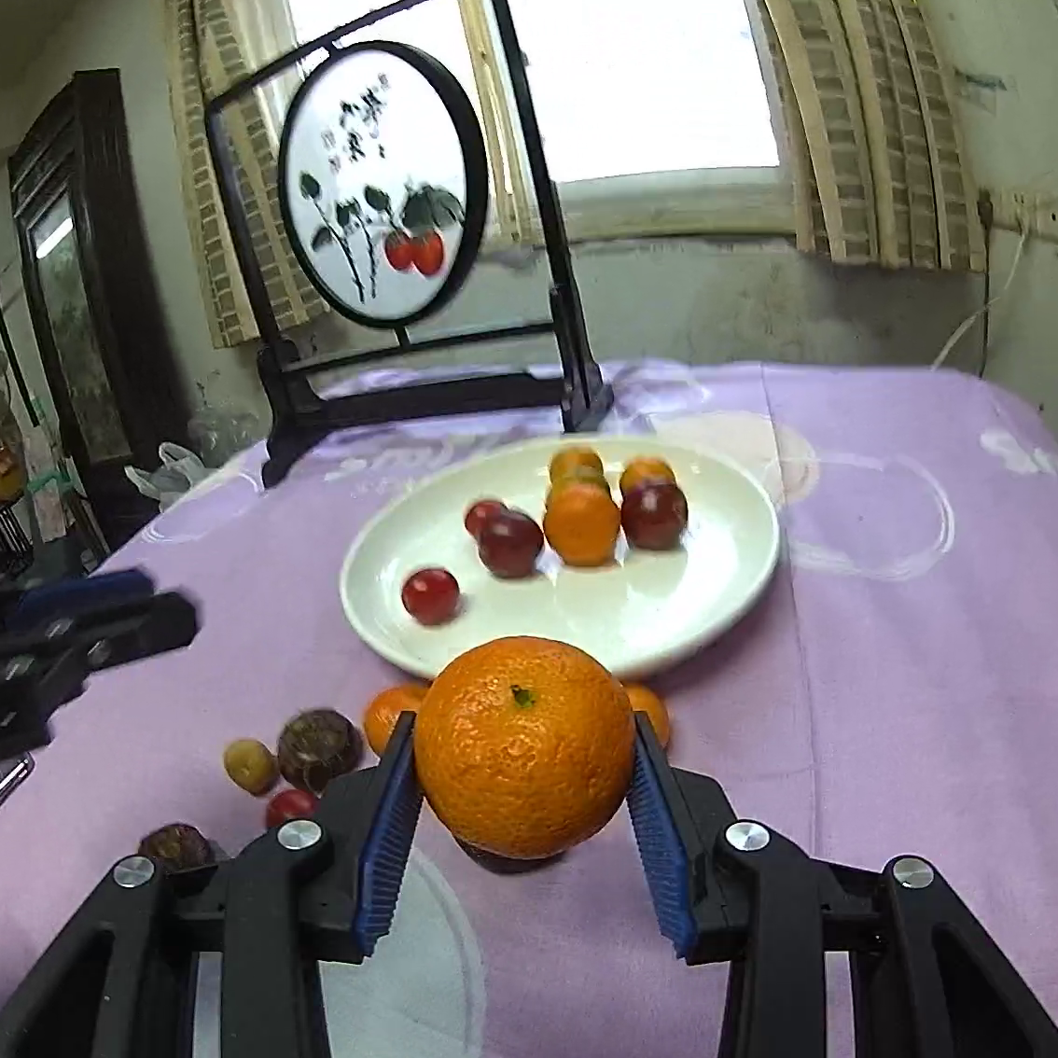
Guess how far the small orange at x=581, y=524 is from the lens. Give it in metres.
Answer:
0.324 m
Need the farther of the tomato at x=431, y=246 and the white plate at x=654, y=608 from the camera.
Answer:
the tomato
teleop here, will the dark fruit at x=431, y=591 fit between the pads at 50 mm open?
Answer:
yep
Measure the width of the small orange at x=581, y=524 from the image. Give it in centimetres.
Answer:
4.4 cm
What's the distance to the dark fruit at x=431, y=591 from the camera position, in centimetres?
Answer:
31.1 cm
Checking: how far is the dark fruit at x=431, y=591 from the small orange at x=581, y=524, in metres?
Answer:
0.092 m
